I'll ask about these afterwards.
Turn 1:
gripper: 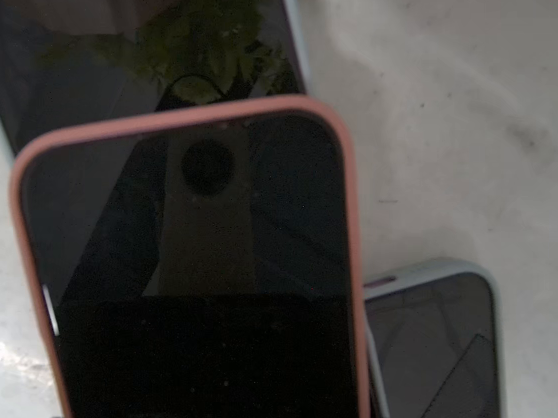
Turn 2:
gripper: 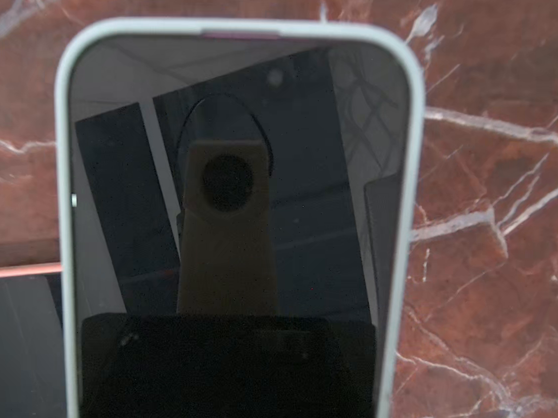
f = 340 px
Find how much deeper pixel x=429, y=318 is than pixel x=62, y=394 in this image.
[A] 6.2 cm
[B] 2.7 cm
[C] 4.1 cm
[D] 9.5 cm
C
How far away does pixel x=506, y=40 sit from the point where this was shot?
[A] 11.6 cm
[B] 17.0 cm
B
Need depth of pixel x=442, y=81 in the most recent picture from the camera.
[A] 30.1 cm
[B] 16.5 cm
B
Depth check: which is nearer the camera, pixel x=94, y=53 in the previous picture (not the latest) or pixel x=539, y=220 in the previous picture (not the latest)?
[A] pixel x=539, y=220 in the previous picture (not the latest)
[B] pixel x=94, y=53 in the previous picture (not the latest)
B
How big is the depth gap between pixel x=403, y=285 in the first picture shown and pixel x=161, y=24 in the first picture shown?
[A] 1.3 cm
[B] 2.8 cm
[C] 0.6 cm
B
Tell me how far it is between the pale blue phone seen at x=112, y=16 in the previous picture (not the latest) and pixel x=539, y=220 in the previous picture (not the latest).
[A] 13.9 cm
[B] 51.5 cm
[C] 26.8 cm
A
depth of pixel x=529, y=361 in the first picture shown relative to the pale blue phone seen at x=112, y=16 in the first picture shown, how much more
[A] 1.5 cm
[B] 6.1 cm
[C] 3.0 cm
B
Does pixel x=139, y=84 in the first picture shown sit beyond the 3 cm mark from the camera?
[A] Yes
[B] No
A
